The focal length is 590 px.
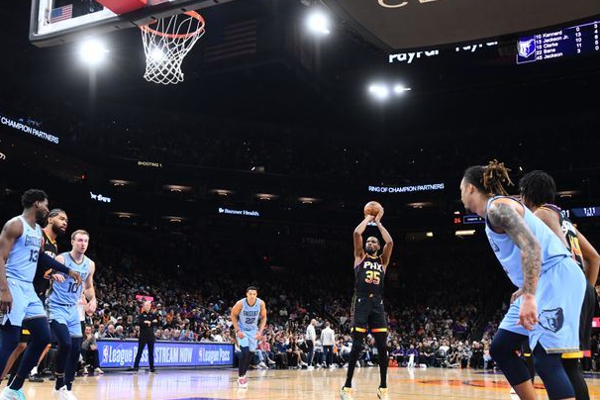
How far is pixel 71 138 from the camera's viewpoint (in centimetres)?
2814

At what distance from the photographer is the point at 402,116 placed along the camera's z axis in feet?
121

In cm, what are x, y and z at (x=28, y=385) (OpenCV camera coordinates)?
(-465, 318, 984)

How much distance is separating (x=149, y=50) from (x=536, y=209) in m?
10.4

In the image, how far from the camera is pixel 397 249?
37583mm

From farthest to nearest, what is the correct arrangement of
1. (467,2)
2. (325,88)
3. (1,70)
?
(325,88) → (1,70) → (467,2)

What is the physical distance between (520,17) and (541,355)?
5.92 meters

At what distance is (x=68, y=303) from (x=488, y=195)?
526 centimetres

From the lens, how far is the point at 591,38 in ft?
79.3

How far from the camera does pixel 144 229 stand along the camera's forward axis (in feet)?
105

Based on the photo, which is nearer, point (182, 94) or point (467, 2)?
point (467, 2)

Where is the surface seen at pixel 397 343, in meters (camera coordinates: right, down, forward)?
(4.59, 6.75, 27.75)

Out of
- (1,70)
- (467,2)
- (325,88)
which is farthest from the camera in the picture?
(325,88)

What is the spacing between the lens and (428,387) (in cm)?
1170

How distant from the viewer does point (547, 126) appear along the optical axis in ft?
118

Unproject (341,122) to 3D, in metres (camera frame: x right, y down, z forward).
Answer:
(2.55, -4.84, 37.11)

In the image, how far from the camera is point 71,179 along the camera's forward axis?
98.2 feet

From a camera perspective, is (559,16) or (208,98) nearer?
(559,16)

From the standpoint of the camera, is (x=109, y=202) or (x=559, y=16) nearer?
(x=559, y=16)

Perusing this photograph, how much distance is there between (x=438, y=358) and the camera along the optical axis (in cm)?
2534

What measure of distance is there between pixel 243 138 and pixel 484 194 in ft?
106

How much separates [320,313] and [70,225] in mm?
13887

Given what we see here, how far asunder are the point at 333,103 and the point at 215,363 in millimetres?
18905
